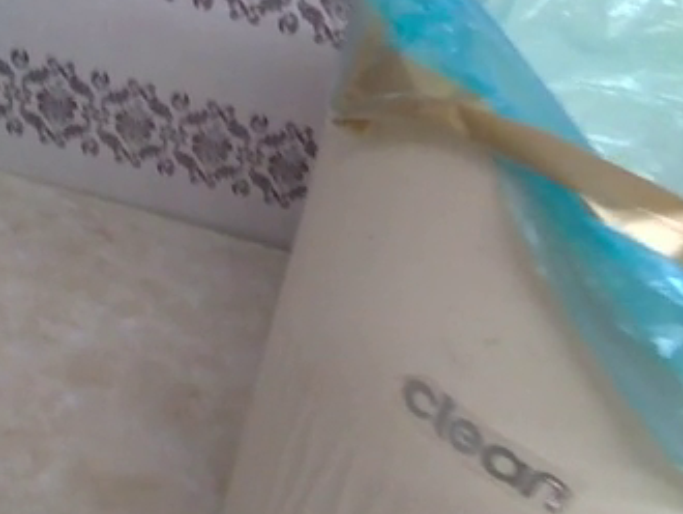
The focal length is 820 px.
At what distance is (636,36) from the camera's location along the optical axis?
1.254 feet

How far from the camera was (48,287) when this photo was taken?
1.765 feet

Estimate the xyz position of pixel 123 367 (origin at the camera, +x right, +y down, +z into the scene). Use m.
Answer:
(-0.139, 0.070, 0.502)

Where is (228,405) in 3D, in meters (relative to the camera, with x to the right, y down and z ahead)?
(-0.071, 0.094, 0.507)

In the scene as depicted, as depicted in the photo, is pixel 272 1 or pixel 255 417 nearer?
pixel 255 417

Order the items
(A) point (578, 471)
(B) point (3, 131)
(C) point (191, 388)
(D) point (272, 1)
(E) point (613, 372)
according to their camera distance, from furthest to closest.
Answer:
(B) point (3, 131), (D) point (272, 1), (C) point (191, 388), (A) point (578, 471), (E) point (613, 372)

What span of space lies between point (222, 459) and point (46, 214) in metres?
0.252

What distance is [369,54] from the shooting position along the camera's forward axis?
0.212m

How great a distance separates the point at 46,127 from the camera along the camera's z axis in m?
0.603

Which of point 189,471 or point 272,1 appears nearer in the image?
point 189,471

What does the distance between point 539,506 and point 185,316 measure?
0.386 m

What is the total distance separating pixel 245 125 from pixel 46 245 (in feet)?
0.559

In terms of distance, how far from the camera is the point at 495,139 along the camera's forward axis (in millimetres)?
181

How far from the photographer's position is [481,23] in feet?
0.683

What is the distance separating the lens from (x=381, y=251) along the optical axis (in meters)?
0.221

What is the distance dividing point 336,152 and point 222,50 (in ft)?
1.206

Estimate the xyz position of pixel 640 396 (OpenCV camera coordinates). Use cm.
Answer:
(6.0, 2.9, 17.2)

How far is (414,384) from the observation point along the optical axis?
22.3 centimetres

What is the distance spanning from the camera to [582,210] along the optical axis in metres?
0.168

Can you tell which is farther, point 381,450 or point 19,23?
point 19,23

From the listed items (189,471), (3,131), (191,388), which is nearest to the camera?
(189,471)

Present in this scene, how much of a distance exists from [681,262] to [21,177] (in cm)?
56.7

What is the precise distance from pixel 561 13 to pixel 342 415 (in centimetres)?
21.5
